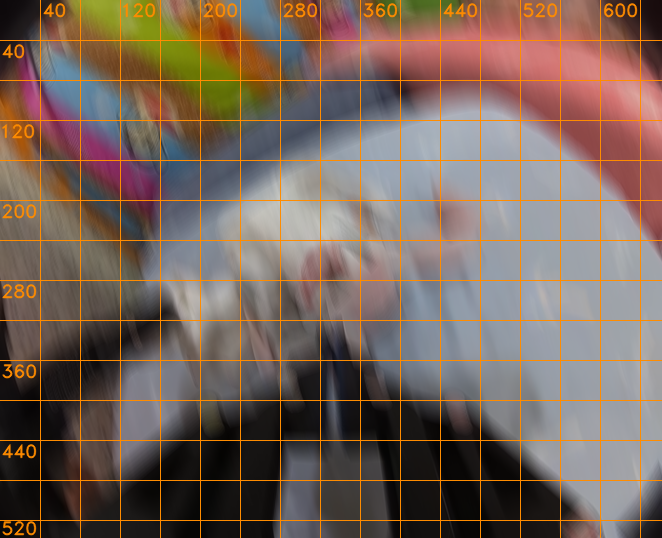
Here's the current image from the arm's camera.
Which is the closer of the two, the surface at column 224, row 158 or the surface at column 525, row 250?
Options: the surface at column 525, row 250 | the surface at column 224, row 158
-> the surface at column 525, row 250
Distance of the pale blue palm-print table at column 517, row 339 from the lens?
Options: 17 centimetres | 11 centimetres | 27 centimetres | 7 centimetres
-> 11 centimetres
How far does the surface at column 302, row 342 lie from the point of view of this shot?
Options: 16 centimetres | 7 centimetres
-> 16 centimetres
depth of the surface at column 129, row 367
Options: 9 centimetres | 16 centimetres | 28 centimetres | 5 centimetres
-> 28 centimetres
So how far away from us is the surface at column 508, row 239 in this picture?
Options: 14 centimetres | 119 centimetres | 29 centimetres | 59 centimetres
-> 14 centimetres
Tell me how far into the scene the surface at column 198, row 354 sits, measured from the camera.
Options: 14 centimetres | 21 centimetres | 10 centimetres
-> 14 centimetres
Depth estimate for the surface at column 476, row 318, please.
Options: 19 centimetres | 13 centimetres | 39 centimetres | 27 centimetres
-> 13 centimetres
